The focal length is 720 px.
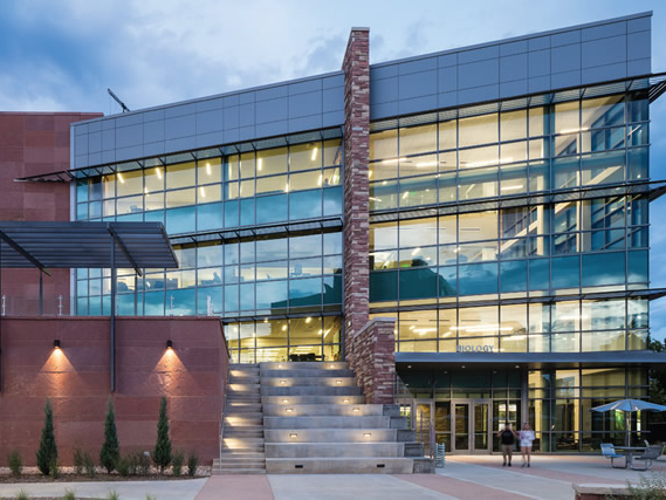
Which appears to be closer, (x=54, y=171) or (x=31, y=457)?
(x=31, y=457)

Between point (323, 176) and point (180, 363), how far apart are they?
12.4 metres

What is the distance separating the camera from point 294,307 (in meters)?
28.7

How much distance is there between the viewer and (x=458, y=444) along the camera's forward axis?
2666 centimetres

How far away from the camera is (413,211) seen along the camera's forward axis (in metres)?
27.5

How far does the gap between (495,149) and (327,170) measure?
666cm

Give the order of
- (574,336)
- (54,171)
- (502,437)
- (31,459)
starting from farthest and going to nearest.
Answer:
(54,171), (574,336), (502,437), (31,459)

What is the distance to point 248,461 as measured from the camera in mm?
18099

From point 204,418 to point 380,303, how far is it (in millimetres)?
10889

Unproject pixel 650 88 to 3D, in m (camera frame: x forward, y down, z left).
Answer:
(25.85, -5.82, -11.43)

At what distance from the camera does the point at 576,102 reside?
26728 millimetres

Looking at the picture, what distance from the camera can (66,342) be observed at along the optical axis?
1842cm

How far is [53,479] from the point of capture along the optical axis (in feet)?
51.2

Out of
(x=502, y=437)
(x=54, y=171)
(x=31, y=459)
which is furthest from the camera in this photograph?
(x=54, y=171)

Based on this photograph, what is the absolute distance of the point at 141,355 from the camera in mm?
18590

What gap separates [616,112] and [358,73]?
31.4ft

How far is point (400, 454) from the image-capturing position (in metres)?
18.5

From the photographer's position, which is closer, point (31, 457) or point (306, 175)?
point (31, 457)

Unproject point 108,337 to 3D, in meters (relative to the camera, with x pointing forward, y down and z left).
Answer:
(18.58, 2.27, 5.81)

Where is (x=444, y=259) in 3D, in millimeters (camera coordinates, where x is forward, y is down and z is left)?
(27396, 358, -4242)

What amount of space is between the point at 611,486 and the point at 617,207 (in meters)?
18.4

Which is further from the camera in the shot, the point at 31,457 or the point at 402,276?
the point at 402,276

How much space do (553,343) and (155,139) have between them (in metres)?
18.4
